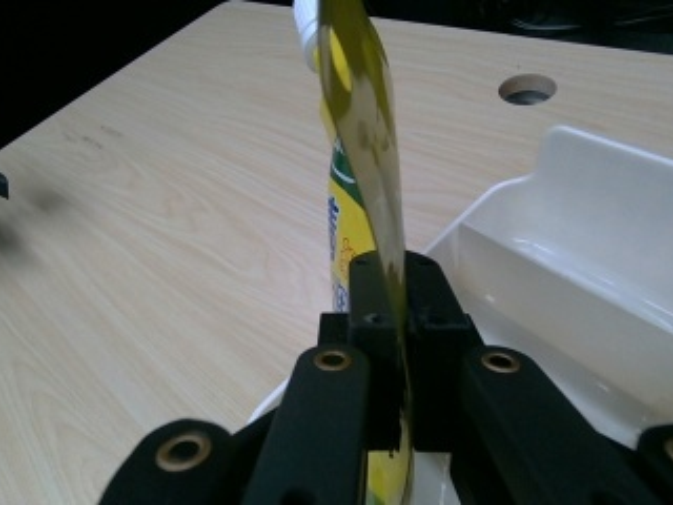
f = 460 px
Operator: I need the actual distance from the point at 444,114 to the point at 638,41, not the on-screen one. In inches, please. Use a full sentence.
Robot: The estimated distance from the point at 638,41 to the point at 444,114 is 58.0 inches.
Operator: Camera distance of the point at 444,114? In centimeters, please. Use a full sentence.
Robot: The estimated depth of the point at 444,114 from the camera is 41.4 centimeters.
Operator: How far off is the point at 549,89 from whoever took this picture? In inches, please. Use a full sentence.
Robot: The point at 549,89 has a depth from the camera of 16.3 inches.
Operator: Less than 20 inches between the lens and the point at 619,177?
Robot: Yep
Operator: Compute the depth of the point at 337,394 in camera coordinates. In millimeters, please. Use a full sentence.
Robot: The estimated depth of the point at 337,394 from the camera is 64 millimeters.
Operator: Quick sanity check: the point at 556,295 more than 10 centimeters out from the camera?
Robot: Yep
